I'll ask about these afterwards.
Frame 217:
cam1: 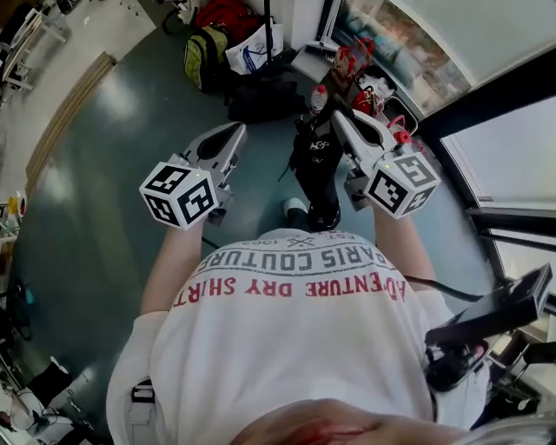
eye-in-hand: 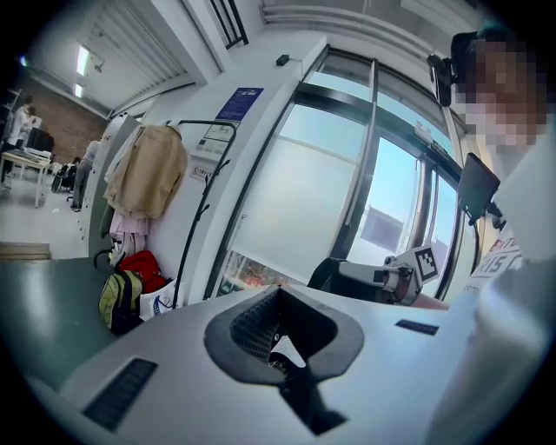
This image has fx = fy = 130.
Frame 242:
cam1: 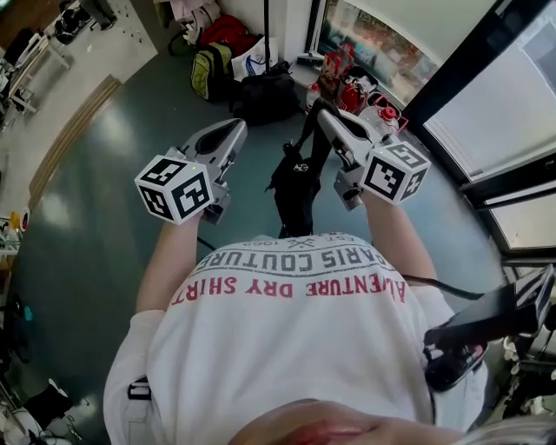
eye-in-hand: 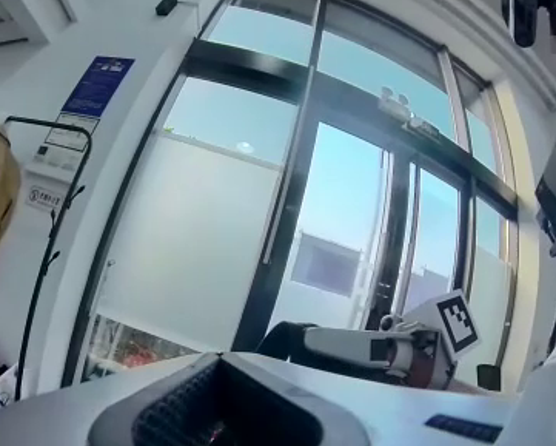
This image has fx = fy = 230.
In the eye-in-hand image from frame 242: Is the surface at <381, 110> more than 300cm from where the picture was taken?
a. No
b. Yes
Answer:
a
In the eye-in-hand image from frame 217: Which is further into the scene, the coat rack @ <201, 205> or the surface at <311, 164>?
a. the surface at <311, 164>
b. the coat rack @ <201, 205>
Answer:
a
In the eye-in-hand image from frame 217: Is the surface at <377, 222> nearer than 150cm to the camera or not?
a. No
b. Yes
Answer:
b
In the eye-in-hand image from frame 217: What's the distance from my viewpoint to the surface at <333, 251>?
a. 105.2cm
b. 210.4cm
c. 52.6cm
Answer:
a
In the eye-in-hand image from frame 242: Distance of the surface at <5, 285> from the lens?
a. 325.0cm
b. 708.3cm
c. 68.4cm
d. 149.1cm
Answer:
c
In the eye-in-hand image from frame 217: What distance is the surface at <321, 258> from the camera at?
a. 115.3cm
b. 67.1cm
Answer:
a
